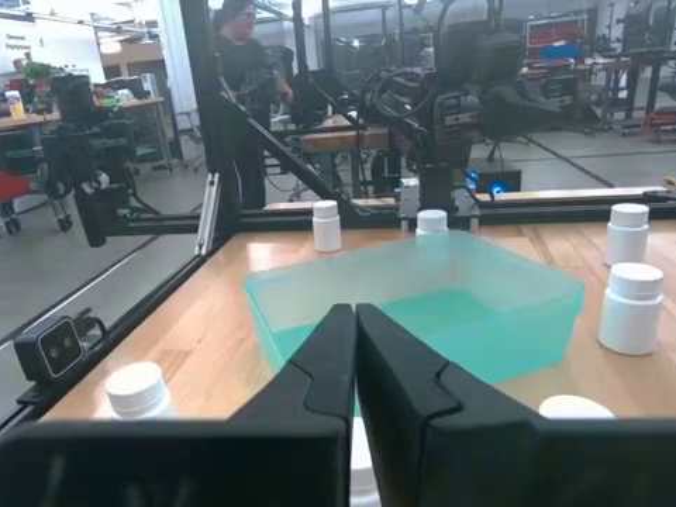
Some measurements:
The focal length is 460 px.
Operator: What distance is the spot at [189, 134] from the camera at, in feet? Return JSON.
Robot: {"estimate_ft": 14.6}
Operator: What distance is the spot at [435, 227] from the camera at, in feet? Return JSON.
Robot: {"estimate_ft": 1.9}
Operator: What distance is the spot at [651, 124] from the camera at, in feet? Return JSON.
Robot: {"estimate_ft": 14.6}
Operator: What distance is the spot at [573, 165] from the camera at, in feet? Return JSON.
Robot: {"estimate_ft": 13.0}
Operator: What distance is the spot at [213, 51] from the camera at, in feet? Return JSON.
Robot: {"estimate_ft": 2.3}
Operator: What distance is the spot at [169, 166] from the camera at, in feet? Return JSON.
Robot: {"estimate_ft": 14.5}
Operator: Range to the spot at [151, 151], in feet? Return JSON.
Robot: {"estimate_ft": 14.3}
